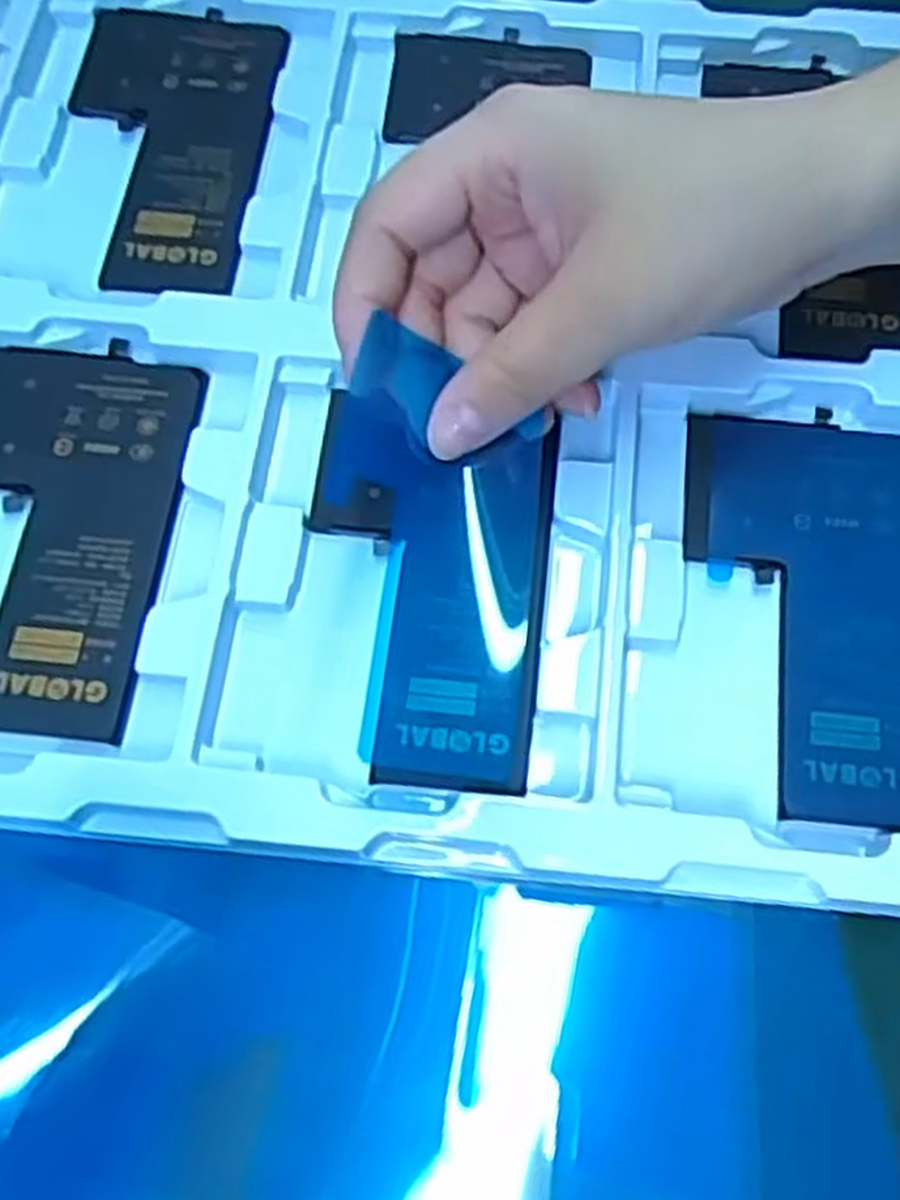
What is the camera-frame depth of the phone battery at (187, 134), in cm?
33.4
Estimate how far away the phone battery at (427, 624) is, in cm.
26.9
